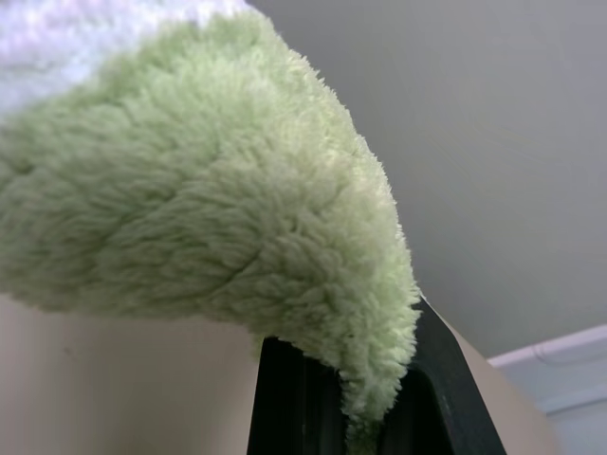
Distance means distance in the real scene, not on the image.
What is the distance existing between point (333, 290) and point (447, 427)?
1.00 inches

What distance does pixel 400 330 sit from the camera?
0.060 meters

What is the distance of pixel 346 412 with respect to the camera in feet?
0.194

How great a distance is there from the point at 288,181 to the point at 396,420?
0.138ft

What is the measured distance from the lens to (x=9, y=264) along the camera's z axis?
0.182 feet

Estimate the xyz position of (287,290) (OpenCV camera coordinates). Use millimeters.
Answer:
(-2, 9, 56)

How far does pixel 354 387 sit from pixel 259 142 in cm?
4.0

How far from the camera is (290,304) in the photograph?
0.187 feet

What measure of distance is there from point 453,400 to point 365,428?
15 millimetres

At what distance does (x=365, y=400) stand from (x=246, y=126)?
4.6 centimetres

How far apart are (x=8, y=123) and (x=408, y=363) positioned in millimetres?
68

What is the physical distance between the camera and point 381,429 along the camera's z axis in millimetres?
62

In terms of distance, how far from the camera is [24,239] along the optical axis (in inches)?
2.15

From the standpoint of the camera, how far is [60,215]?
54 millimetres

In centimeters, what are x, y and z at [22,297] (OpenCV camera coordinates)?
(-4.9, 1.2, 6.4)

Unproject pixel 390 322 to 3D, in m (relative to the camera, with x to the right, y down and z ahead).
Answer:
(0.014, 0.015, 0.060)

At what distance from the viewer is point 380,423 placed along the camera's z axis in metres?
0.061

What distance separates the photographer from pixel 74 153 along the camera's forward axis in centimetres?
5.3
